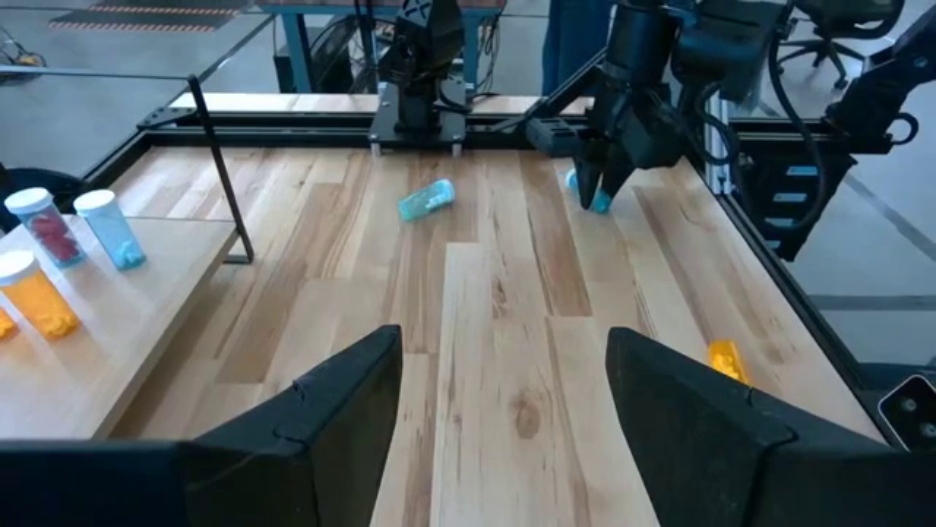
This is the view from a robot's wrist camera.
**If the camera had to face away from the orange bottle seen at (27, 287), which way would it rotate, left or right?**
Right.

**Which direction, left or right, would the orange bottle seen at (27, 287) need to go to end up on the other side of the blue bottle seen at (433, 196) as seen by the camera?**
Right.

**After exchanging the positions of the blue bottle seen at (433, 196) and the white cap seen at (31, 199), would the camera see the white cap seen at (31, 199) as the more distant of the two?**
Yes.

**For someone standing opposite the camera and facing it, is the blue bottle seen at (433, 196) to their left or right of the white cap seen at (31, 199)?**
Left.

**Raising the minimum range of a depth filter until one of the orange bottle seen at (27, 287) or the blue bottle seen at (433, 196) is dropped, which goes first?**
The orange bottle.

